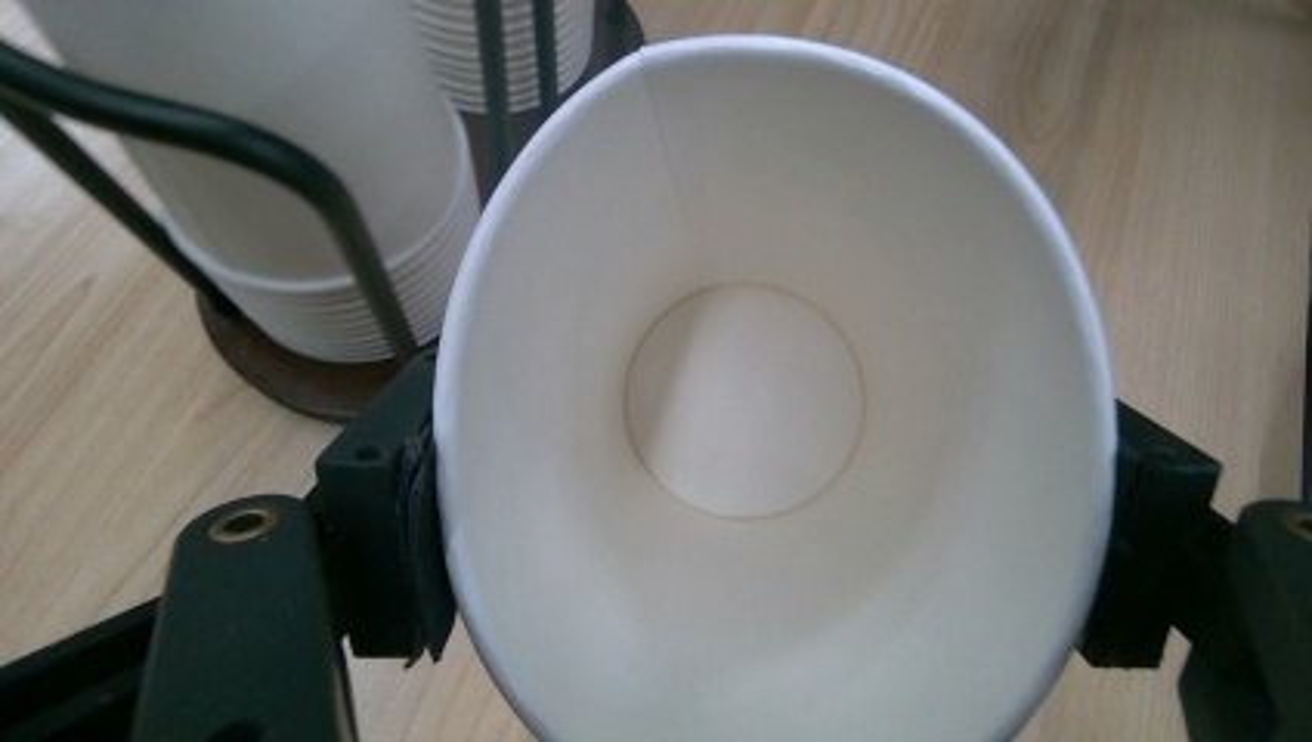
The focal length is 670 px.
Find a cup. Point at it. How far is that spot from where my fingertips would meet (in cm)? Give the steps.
Where the fingertips would meet: pixel (713, 415), depth ~ 11.4 cm
Cup: pixel (759, 384), depth ~ 13.1 cm
Ahead = object depth - fingertip depth = 13.1 - 11.4 = 1.7 cm
Right of the fingertips ~ 1.0 cm
Down from the fingertips ~ -0.5 cm
Straight-line distance = sqrt(ahead**2 + right**2 + down**2) = sqrt(1.7**2 + 1.0**2 + (-0.5)**2) = 2.0 cm
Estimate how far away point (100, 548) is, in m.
0.187
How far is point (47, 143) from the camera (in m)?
0.128
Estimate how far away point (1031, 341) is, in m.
0.078
